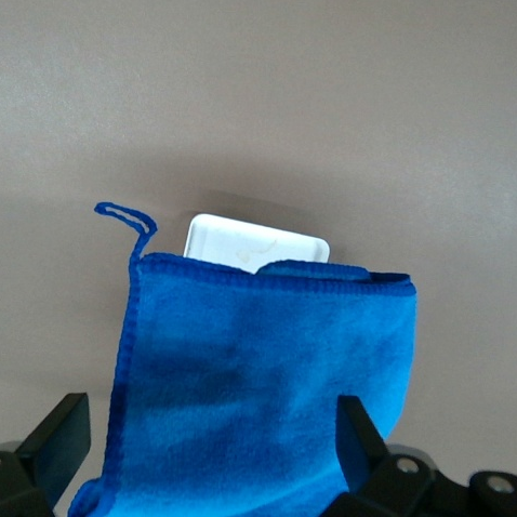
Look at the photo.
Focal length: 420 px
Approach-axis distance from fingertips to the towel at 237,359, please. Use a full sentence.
The gripper's remaining advance to be level with the towel at 237,359 is 0.6 cm.
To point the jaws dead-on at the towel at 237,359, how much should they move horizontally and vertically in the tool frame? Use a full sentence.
The sideways and vertical offset from the gripper's axis to the towel at 237,359 is 1.0 cm to the right and 2.3 cm up.
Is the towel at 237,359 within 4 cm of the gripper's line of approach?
yes
